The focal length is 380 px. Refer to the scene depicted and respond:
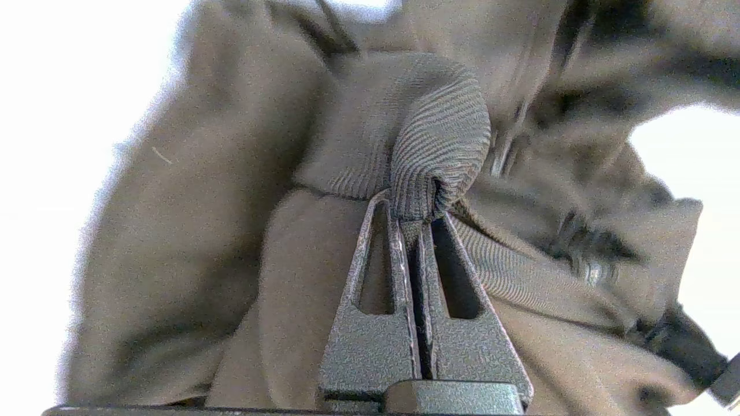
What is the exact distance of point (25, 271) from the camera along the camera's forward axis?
180 millimetres

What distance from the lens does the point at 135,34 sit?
0.18m

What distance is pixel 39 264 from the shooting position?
0.18 metres

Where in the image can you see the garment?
[439,145]

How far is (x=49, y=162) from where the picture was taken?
0.18 meters

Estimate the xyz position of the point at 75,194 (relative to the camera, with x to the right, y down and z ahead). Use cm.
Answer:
(-14.6, -1.0, 18.4)

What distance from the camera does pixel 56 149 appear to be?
178 mm

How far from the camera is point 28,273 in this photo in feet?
0.59

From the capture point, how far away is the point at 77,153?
0.598 feet

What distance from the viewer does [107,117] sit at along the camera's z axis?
18.4 cm

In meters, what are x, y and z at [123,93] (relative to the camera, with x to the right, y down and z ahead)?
(-0.122, -0.060, 0.184)
